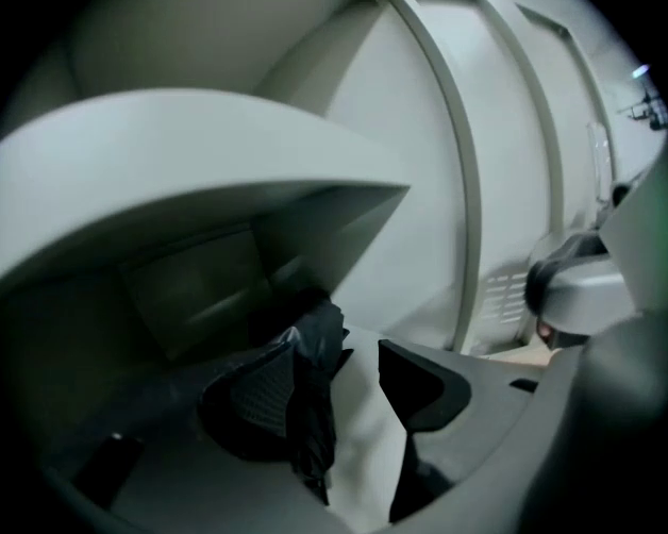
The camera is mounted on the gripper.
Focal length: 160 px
- The shelf at (203, 153) — depth, in centimeters?
- about 2cm
- Does the point at (215, 334) appear deeper in the image than the point at (441, 131)? Yes or no?
- yes
- Say which is more distant from the camera: the point at (465, 312) or the point at (238, 346).
- the point at (238, 346)
- How far away from the viewer does the point at (456, 293) sit, in centimeters?
- about 14cm
